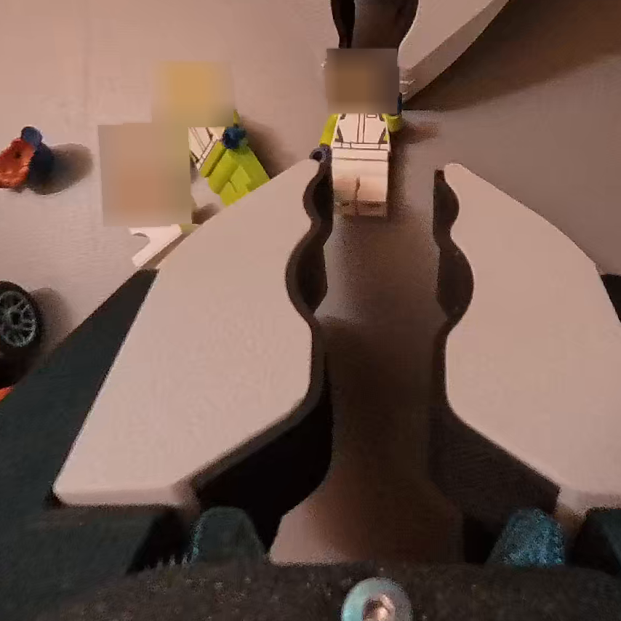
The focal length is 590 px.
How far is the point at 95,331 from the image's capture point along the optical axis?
88 millimetres

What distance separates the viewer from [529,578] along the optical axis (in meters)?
0.054

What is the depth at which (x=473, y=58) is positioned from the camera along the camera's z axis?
0.146 metres

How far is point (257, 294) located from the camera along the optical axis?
9.1cm
